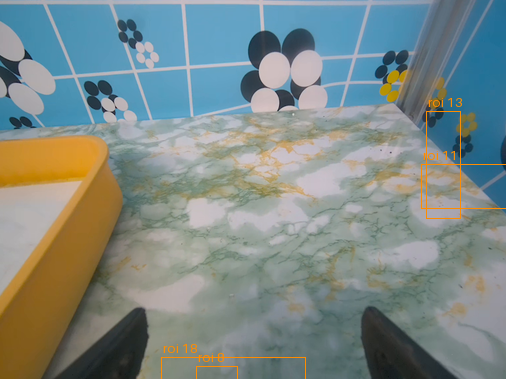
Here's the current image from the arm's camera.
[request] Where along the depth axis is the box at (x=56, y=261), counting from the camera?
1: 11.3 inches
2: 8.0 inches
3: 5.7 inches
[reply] 3
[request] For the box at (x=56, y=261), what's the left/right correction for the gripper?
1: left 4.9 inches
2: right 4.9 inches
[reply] 1
